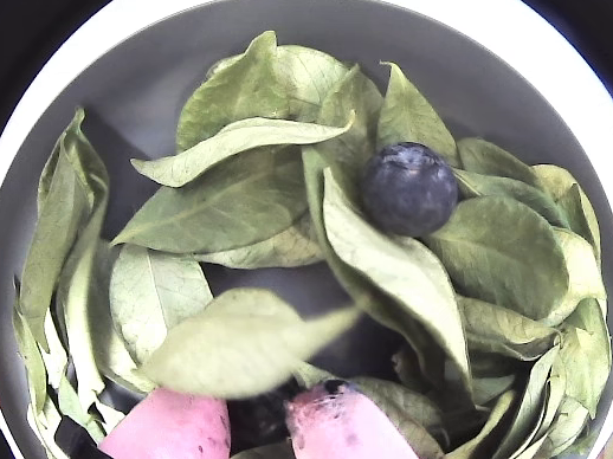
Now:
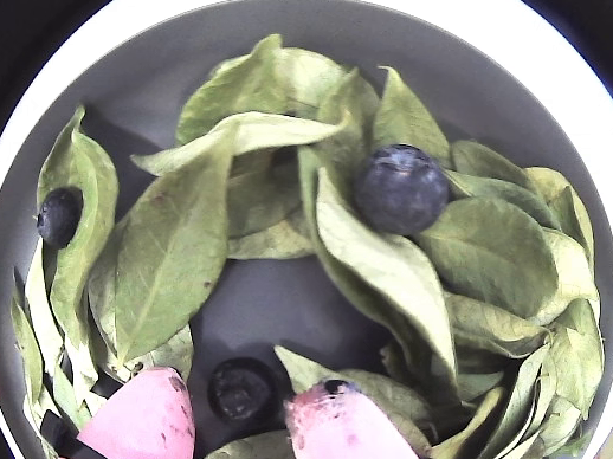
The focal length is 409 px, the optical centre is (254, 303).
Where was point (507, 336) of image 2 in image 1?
[518, 339]
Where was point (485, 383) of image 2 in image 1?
[497, 387]
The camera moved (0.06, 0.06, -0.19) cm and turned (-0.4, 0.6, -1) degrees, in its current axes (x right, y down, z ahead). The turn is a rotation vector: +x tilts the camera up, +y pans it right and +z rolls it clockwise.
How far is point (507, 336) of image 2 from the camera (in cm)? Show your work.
In image 1: (518, 339)
Lens distortion: small
Corrected for the turn = (518, 339) rotated by (0.4, -0.6, 1) degrees = (511, 340)
Parallax in x = 511 - 507 = 4 px, too small to triangulate
Estimated depth ≈ 10.3 cm
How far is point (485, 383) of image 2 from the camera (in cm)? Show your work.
In image 1: (497, 387)
Lens distortion: small
Corrected for the turn = (497, 387) rotated by (0.4, -0.6, 1) degrees = (489, 388)
Parallax in y = 388 - 383 = 5 px, too small to triangulate
Estimated depth ≈ 10.6 cm
